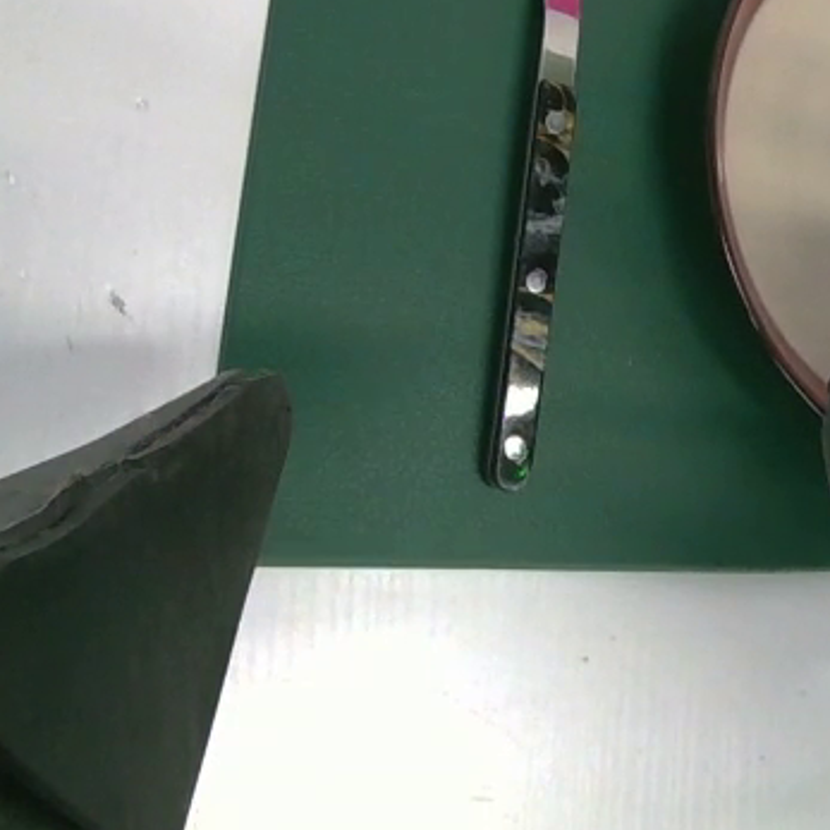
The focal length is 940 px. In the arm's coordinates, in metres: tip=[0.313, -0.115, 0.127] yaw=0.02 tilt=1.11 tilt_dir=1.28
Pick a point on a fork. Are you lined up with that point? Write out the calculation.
Fork: at (548, 151)
Spot straight below the gripper: (334, 400)
Offset right in the picture ≈ 0.055 m
Offset up in the picture ≈ 0.071 m
Picture right, in the arm's axes = (cos(yaw), sin(yaw)) = (cos(0.02), sin(0.02)) = (1.000, 0.020)
Picture up, in the arm's axes = (-sin(yaw), cos(yaw)) = (-0.020, 1.000)
Move = offset right · picture right + offset up · picture up = 0.055 · (1.000, 0.020) + 0.071 · (-0.020, 1.000) = (0.054, 0.072) m
Target = tip + move = (0.313, -0.115) + (0.054, 0.072) = (0.367, -0.043) m
Length of the move = √(0.054² + 0.072²) = 0.090 m
Lined up (within 0.02 m)? 0.090 ≥ 0.02, so no
